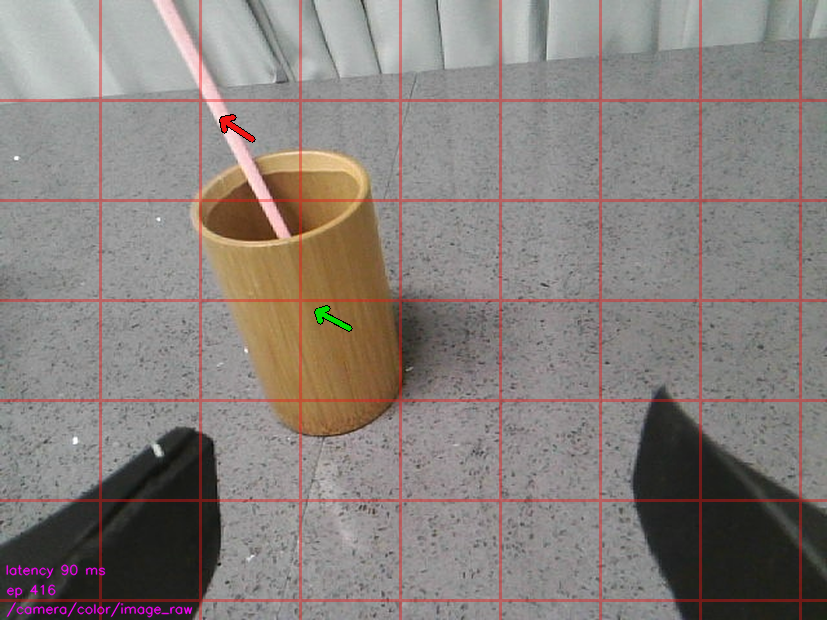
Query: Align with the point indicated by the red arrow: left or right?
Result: left
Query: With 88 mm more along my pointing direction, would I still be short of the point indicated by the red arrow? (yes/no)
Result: yes
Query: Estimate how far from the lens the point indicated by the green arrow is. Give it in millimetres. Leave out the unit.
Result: 288
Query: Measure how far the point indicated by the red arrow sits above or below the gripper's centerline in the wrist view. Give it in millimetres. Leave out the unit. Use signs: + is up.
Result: 43
